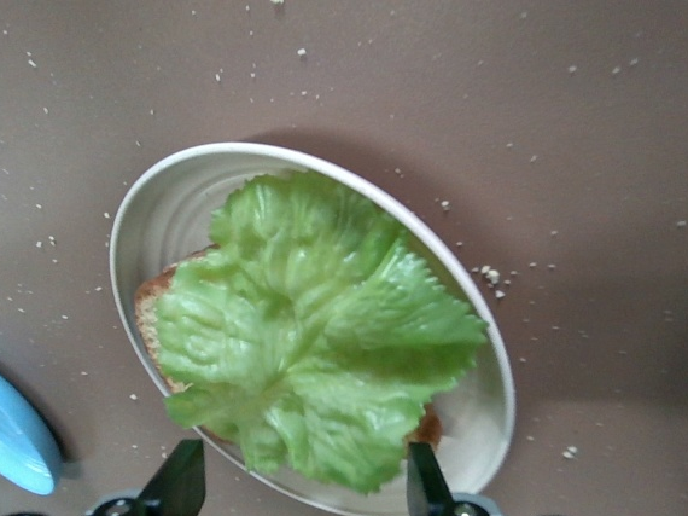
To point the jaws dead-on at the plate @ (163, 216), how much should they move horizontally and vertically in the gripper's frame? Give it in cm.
left by 6.8, up by 8.8
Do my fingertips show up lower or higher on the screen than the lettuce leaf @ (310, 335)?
lower
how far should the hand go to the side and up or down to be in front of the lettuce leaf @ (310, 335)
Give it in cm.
right by 0.0, up by 4.2
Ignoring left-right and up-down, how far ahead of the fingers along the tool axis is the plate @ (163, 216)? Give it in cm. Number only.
5.8
